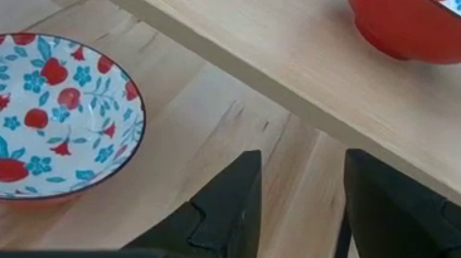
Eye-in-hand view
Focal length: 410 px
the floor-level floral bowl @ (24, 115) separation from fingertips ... 239mm
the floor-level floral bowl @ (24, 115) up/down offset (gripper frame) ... 48mm down
